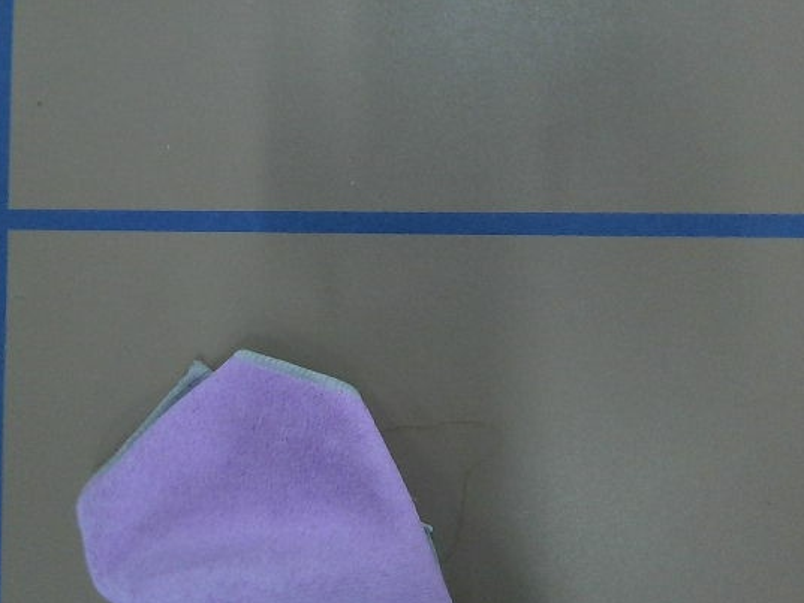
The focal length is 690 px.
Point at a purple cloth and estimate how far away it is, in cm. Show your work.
Location: (253, 521)
Endpoints: (80, 498), (410, 498)
Apparent size = 410 - 80 = 330 px
Real size ≈ 14.8 cm
Depth = focal length · real size / apparent size = 690 · 14.8 / 330 = 30.9 cm
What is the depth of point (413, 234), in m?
0.32
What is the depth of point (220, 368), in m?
0.32
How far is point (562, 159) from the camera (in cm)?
30.7
